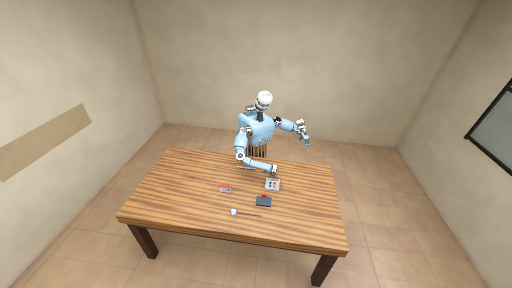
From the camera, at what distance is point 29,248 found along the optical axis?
199.8cm

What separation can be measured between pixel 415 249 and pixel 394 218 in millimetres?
385

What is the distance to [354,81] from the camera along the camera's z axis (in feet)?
10.38

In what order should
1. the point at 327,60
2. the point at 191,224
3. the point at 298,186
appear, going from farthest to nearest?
the point at 327,60 → the point at 298,186 → the point at 191,224

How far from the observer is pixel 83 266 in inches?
79.65

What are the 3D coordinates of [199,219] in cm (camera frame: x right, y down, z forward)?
(-44.7, 59.8, 161.8)

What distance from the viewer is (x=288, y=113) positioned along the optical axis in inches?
143.66

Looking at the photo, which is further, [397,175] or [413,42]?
[397,175]

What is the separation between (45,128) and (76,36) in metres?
1.04

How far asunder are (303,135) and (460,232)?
224.6cm

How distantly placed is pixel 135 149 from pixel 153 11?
2.11 m

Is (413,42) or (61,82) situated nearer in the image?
(61,82)

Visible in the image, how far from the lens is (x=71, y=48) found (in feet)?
7.16

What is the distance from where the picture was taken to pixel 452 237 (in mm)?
2410

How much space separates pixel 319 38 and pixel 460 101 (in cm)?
194.1

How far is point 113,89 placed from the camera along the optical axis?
2.79 meters

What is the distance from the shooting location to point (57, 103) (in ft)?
6.90

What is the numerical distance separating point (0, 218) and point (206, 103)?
2748 millimetres

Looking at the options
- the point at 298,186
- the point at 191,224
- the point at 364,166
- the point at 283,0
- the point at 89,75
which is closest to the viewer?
the point at 191,224

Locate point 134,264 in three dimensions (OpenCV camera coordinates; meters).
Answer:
(-1.221, 1.211, 2.054)

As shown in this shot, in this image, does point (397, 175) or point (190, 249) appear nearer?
point (190, 249)

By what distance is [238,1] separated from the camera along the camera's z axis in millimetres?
2746

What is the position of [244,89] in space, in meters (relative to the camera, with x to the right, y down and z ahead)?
(-0.196, -0.930, 3.488)
